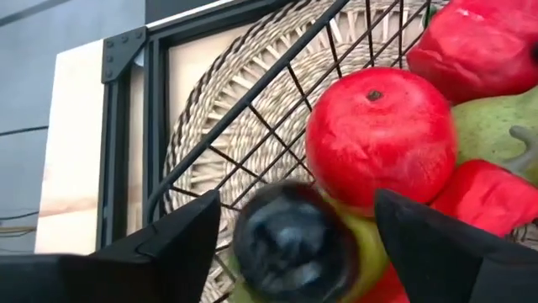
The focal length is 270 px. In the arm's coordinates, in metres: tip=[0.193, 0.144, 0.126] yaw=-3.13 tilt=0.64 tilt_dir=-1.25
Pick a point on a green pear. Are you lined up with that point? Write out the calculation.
Green pear: pixel (486, 116)
Where the gripper would land if lowered vertically: (301, 204)
Gap right in the picture: about 0.099 m
Gap up in the picture: about 0.048 m
Picture right, in the arm's axes = (cos(yaw), sin(yaw)) = (cos(-3.13), sin(-3.13)) = (-1.000, -0.012)
Picture up, in the arm's axes = (-sin(yaw), cos(yaw)) = (0.012, -1.000)
Move = gap right * picture right + gap up * picture up = 0.099 * (-1.000, -0.012) + 0.048 * (0.012, -1.000) = (-0.098, -0.049) m
New position = tip + move = (0.193, 0.144) + (-0.098, -0.049) = (0.095, 0.095) m
Length of the move = sqrt((-0.098)^2 + (-0.049)^2) = 0.110 m
Lined up (within 0.02 m)? 0.110 >= 0.02, so no
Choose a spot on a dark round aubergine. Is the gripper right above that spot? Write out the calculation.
Dark round aubergine: pixel (294, 243)
Where the gripper would land if lowered vertically: (301, 204)
Gap right in the picture: about -0.003 m
Gap up in the picture: about -0.017 m
Picture right, in the arm's axes = (cos(yaw), sin(yaw)) = (cos(-3.13), sin(-3.13)) = (-1.000, -0.012)
Picture up, in the arm's axes = (-sin(yaw), cos(yaw)) = (0.012, -1.000)
Move = gap right * picture right + gap up * picture up = -0.003 * (-1.000, -0.012) + (-0.017) * (0.012, -1.000) = (0.003, 0.017) m
New position = tip + move = (0.193, 0.144) + (0.003, 0.017) = (0.196, 0.161) m
Length of the move = sqrt(0.003^2 + 0.017^2) = 0.017 m
Lined up (within 0.02 m)? 0.017 < 0.02, so yes
